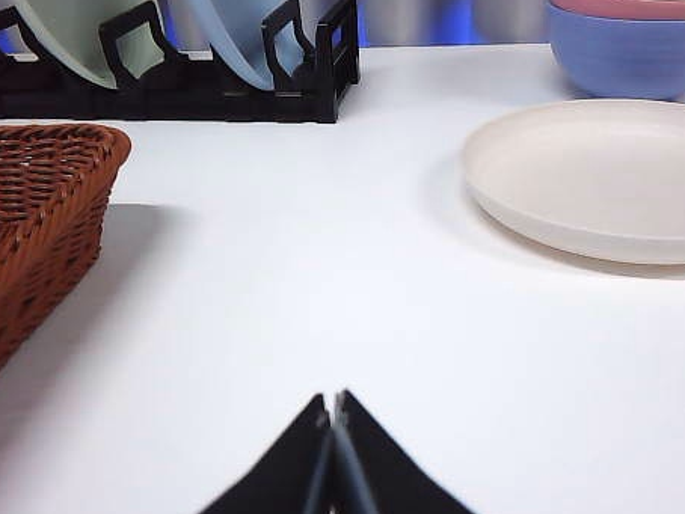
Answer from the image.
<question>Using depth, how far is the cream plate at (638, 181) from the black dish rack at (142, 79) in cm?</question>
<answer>40.7 cm</answer>
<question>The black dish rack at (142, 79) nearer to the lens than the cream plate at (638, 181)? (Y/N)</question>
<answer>N</answer>
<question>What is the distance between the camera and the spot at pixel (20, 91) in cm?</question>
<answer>60.6 cm</answer>
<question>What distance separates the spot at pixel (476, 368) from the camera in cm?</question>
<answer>29.6 cm</answer>
